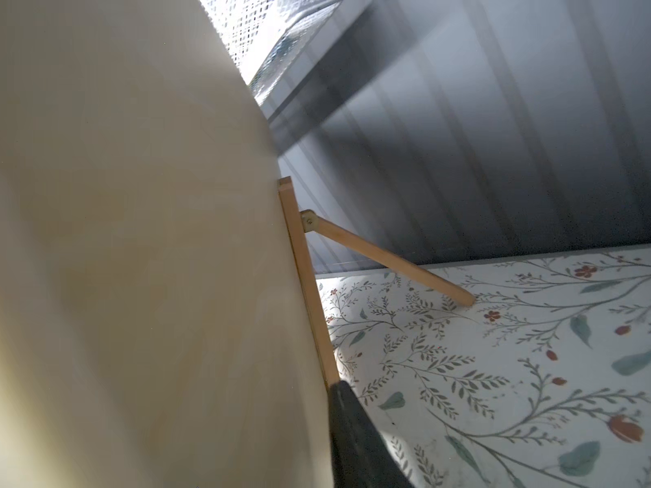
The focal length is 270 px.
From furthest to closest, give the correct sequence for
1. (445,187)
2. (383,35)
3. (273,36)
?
(445,187), (383,35), (273,36)

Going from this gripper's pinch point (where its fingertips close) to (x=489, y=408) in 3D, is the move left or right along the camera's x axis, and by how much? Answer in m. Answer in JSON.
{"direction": "right", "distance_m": 0.151}

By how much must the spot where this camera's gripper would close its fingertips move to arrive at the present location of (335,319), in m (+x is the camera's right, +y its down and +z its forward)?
(0.024, 0.075, 0.400)

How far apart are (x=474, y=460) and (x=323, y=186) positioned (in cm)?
40.0

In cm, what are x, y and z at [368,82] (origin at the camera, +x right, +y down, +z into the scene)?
(5.0, -18.7, 34.4)

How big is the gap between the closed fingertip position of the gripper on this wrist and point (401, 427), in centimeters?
24.5

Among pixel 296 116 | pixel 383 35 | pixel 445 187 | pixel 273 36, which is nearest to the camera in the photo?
pixel 273 36

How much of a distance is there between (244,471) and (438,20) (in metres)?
0.35

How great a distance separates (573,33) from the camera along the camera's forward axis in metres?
0.24

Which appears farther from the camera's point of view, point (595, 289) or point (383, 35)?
point (383, 35)

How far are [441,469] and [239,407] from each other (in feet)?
0.82

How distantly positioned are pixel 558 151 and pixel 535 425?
0.767 ft

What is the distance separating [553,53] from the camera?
251 mm

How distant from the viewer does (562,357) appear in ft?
0.84

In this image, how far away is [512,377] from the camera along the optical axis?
0.27 meters

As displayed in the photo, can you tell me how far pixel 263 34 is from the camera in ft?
0.76

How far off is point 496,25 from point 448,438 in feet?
1.12

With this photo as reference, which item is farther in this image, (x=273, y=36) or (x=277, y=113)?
(x=277, y=113)

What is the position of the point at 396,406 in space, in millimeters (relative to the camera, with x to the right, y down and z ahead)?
(74, 163, 307)

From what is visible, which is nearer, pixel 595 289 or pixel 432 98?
pixel 595 289

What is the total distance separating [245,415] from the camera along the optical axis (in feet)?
0.24

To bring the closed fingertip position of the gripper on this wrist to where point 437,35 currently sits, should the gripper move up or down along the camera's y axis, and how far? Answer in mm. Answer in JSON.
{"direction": "up", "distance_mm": 240}

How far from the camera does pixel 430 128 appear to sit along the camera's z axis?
343 millimetres

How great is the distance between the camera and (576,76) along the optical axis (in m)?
0.26

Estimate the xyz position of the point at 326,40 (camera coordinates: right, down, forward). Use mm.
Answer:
(-1, -237, 339)

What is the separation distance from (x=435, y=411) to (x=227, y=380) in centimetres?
27.6

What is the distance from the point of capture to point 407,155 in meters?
0.38
